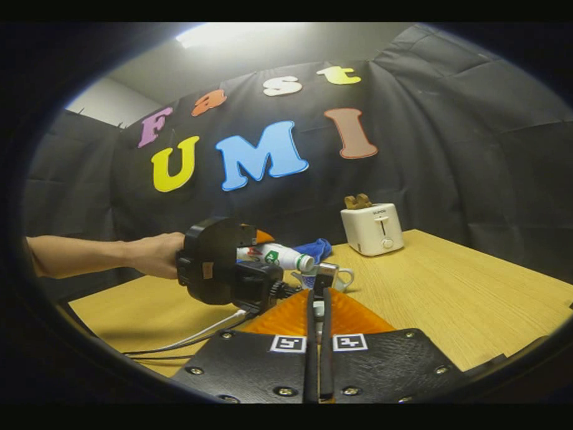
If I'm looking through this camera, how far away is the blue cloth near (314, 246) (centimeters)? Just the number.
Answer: 58.6
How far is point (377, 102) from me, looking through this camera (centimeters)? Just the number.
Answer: 57.8
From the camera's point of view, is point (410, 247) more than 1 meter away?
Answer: no
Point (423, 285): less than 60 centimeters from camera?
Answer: yes
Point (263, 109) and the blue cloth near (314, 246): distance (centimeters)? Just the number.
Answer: 64.8
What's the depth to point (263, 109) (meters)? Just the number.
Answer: 0.661
